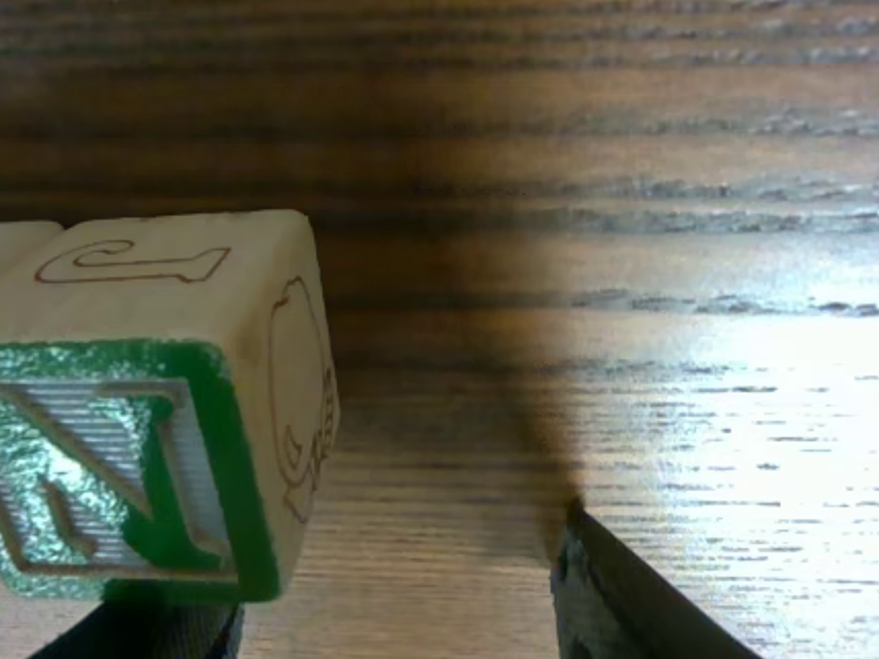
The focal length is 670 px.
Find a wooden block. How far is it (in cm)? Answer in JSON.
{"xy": [126, 401], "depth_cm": 5.5}
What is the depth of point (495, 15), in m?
0.07
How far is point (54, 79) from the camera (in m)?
0.07
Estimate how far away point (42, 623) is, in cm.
11.8
